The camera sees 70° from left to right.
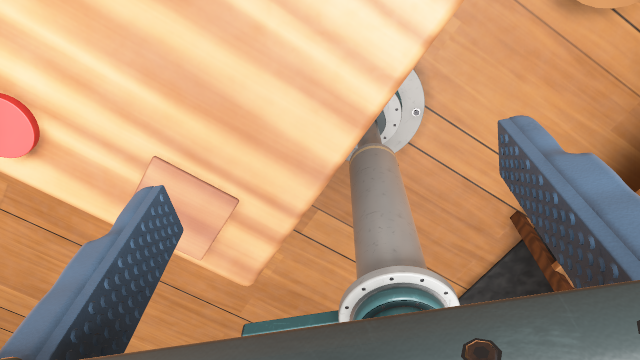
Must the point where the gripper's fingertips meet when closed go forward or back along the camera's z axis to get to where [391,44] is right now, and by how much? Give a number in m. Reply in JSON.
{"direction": "forward", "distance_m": 0.213}

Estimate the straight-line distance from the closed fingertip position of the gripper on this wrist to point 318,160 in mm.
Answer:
267

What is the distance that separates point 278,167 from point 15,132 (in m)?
0.234

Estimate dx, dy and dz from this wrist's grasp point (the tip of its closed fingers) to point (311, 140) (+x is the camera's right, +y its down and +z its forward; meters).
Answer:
(-0.011, -0.035, 0.257)

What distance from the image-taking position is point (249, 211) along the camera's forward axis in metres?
0.449

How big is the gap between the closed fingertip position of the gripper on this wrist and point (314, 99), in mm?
248

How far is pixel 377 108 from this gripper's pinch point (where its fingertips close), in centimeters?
25.4

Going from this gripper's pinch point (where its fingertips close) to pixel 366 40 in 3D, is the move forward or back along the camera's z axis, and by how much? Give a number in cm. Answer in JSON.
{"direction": "forward", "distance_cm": 21.2}

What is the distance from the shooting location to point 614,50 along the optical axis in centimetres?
135.9

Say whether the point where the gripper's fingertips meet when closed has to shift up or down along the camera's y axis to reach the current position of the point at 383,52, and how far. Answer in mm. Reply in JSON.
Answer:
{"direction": "up", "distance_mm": 103}

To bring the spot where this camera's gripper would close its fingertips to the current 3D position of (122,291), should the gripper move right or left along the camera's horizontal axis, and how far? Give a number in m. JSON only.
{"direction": "left", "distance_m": 0.055}

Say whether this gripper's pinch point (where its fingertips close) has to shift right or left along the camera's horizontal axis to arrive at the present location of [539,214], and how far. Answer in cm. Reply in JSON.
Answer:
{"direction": "right", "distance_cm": 5.4}

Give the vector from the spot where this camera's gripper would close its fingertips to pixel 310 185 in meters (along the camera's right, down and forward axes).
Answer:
(-0.012, 0.006, 0.280)

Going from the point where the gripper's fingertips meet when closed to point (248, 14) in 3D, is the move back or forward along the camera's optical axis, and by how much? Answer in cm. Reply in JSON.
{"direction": "forward", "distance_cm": 20.5}

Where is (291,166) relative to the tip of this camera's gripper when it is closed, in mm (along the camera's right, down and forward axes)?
(-29, -12, 270)

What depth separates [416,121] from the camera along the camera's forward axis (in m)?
1.436

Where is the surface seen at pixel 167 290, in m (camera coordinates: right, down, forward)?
(-0.630, 0.457, 1.876)

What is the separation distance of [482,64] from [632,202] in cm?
141.2

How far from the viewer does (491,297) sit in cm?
182.4

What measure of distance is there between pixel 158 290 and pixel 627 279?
1987 millimetres
